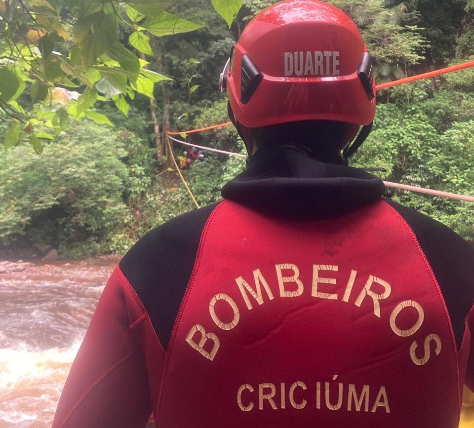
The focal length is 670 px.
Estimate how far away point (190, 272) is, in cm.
86.9
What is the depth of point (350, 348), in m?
0.842
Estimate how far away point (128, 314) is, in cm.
89.2
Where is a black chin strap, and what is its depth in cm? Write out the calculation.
Pixel: (238, 129)
Edge pixels: (227, 102), (250, 156)
Apparent span = √((250 - 227)² + (156 - 102)²) = 59 px
Actual span ≈ 9.9 cm
Depth = focal length × actual span / apparent span = 670 × 9.9 / 59 = 112.4 cm
